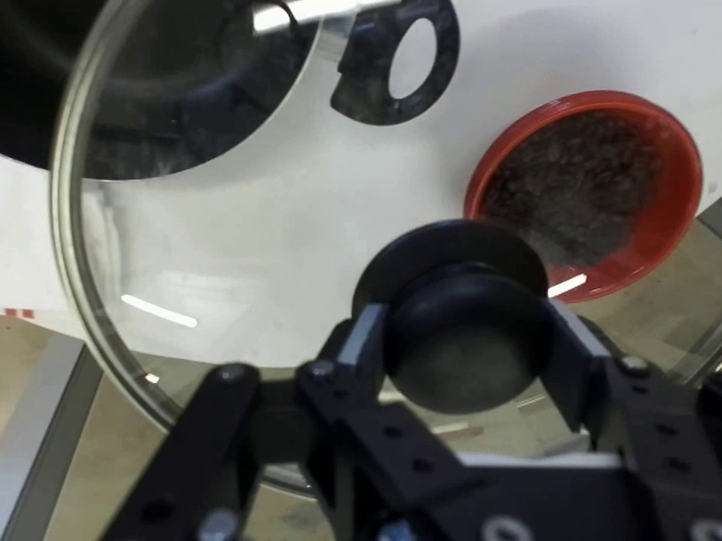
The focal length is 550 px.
Looking at this photo, is the spot at pixel x=177, y=512 or the spot at pixel x=640, y=83 farther from where the picture was taken?

the spot at pixel x=640, y=83

Where along the depth axis is the spot at pixel x=16, y=22, counting from the camera?

approximately 0.359 metres

How far does the camera sit from the spot at pixel x=394, y=371?

approximately 0.158 metres

If I'm looking through this camera, how far away is the spot at pixel x=560, y=355?

approximately 0.150 metres

Give an estimate of the distance between the spot at pixel x=663, y=92 and the spot at pixel x=394, y=371.

approximately 0.392 metres

Find the depth of the spot at pixel x=663, y=92.

approximately 0.432 metres

